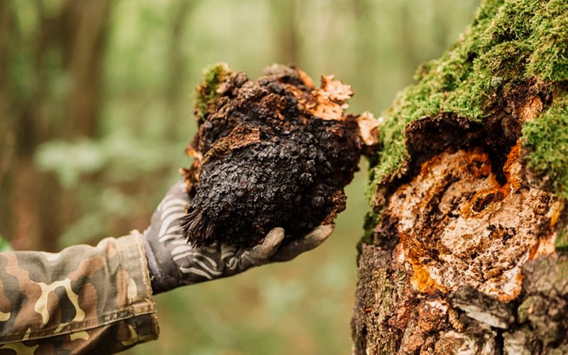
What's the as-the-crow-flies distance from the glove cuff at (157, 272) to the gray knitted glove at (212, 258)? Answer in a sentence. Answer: The glove cuff at (157, 272) and the gray knitted glove at (212, 258) are 0.067 m apart.
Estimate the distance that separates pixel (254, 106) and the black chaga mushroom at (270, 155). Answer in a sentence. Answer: Between pixel (254, 106) and the black chaga mushroom at (270, 155), the distance is 0.061 m.
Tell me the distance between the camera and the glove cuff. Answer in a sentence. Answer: From the viewpoint of this photo, the glove cuff is 0.615 m away.
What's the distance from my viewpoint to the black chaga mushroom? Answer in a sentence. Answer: The black chaga mushroom lies at roughly 0.545 m from the camera.
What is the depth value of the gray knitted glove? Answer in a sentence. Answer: From the viewpoint of this photo, the gray knitted glove is 0.592 m away.
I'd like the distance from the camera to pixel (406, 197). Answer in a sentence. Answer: The distance between the lens and pixel (406, 197) is 0.557 m.
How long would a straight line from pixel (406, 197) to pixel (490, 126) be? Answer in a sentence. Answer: In the real scene, pixel (406, 197) and pixel (490, 126) are separated by 0.100 m, point to point.
